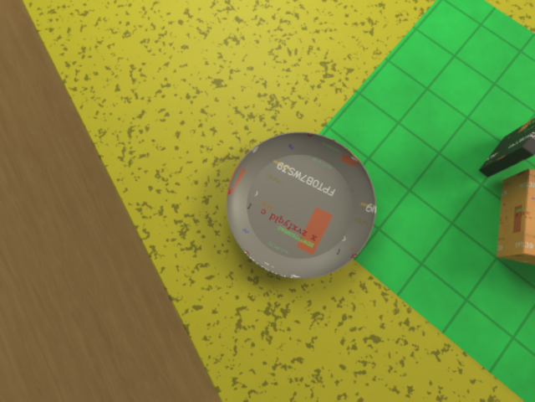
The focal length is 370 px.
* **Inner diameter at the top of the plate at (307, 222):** 15 centimetres
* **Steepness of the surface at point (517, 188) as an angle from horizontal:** 90 degrees
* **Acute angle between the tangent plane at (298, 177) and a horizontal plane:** 0 degrees
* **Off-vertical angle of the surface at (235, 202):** 54 degrees
